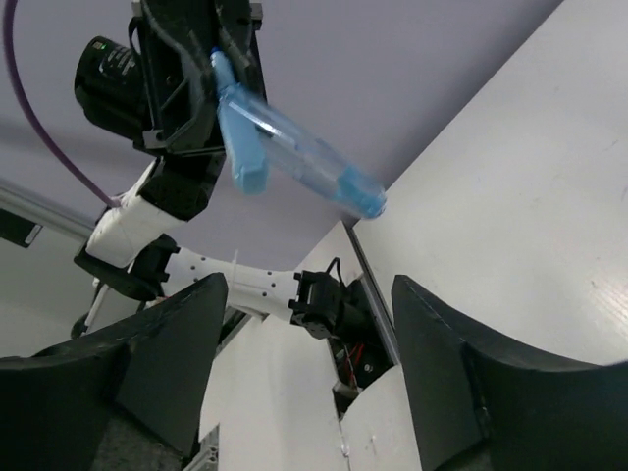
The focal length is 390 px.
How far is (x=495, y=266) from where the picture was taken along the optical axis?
512 millimetres

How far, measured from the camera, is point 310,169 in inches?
6.32

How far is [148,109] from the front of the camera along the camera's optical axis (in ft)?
0.979

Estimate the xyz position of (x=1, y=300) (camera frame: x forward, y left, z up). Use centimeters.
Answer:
(235.2, 198.3, -42.0)

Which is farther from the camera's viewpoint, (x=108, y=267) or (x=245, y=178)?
(x=108, y=267)

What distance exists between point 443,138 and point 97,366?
2.470ft

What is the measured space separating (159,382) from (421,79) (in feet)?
2.505

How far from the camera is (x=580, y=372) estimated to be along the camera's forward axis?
1.70 inches

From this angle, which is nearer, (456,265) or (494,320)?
(494,320)

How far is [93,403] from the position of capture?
2.47 inches

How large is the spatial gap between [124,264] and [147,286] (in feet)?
0.141

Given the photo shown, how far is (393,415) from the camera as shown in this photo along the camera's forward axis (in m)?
0.518

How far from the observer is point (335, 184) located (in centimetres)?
16.1

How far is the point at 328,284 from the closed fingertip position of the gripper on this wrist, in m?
0.440

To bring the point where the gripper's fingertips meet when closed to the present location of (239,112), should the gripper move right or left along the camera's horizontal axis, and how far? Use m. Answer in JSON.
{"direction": "left", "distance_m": 0.028}

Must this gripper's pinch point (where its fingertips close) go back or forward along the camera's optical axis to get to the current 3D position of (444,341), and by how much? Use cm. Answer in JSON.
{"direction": "back", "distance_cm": 6.6}

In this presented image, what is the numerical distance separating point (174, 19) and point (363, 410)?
0.538 m

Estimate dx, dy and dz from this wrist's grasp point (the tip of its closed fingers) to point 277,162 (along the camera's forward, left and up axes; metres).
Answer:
(0.014, 0.013, 0.049)

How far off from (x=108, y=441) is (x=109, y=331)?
0.027 m

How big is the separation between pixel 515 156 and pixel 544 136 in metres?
0.045

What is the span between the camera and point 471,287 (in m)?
0.526

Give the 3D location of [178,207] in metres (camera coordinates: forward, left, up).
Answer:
(0.385, 0.145, 0.025)

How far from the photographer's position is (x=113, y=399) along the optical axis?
68 mm

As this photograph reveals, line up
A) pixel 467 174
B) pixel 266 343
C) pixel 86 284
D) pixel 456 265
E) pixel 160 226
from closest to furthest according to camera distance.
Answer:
1. pixel 160 226
2. pixel 456 265
3. pixel 467 174
4. pixel 266 343
5. pixel 86 284

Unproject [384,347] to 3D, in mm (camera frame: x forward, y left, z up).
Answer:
(590, -94, -177)

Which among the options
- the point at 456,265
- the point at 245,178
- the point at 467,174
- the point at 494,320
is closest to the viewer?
the point at 245,178

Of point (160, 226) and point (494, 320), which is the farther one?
point (494, 320)
